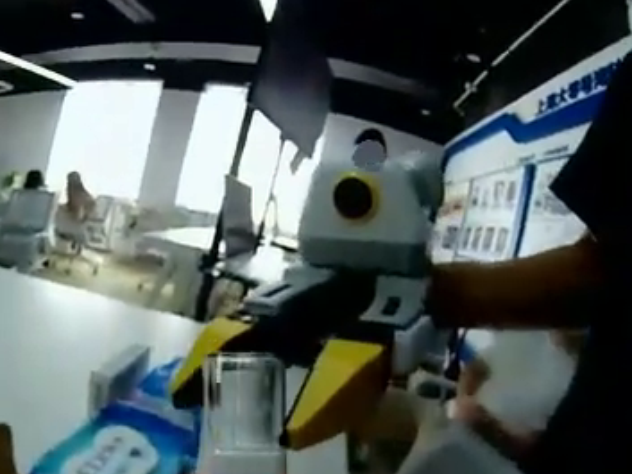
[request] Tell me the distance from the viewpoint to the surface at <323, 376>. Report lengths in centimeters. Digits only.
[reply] 12
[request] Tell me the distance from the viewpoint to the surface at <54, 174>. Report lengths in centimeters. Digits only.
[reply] 428
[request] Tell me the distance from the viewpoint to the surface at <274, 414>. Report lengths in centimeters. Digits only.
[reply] 11
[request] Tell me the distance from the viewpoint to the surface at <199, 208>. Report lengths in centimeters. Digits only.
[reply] 448
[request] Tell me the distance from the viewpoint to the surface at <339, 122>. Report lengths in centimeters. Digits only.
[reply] 444
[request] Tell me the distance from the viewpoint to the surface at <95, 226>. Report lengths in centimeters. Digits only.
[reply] 381
